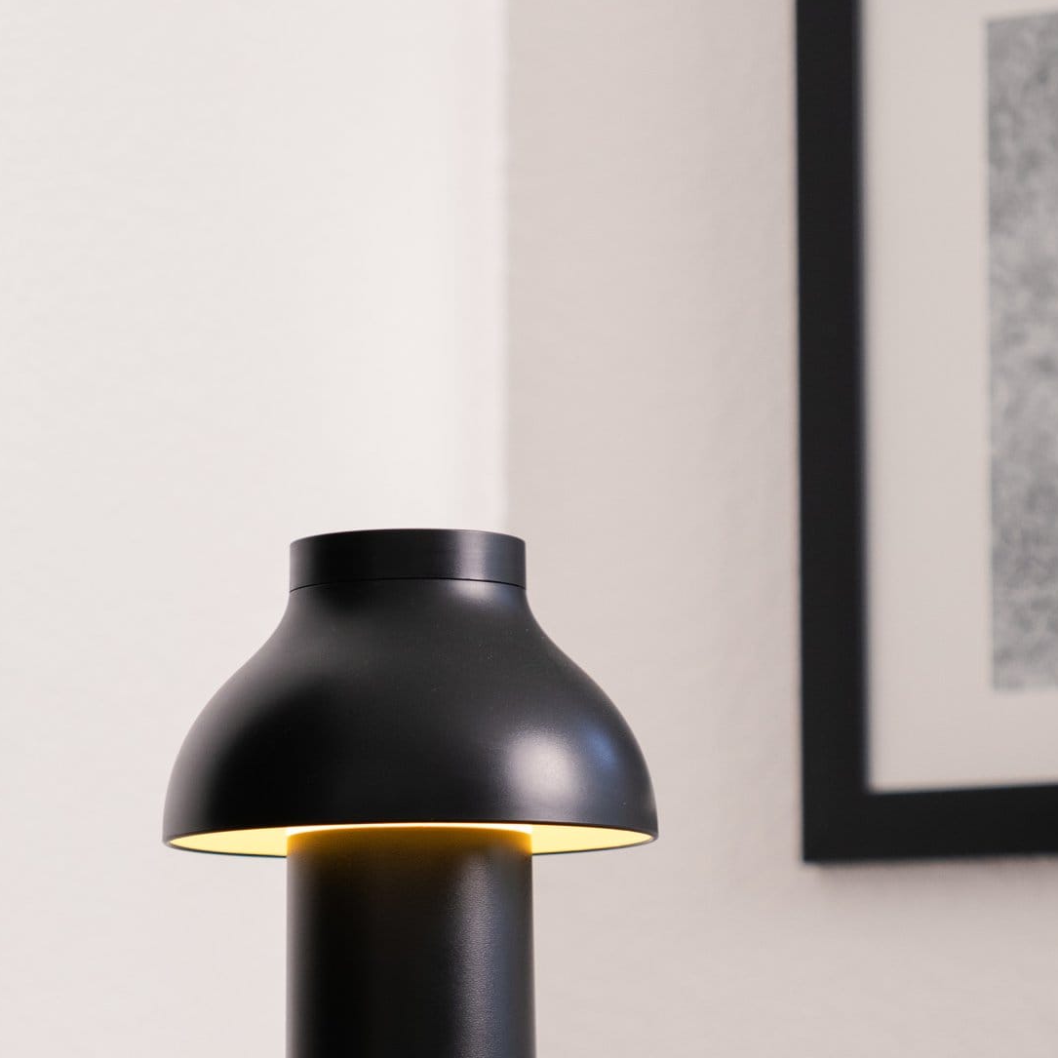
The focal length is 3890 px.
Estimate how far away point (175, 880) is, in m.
1.522
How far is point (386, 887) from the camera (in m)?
1.111
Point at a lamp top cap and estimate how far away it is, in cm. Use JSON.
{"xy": [408, 557], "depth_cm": 115.5}
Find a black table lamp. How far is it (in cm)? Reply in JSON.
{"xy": [410, 898], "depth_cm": 111.0}
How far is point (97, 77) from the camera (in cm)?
150.3
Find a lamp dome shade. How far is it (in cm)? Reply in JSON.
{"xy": [410, 709], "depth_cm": 110.3}
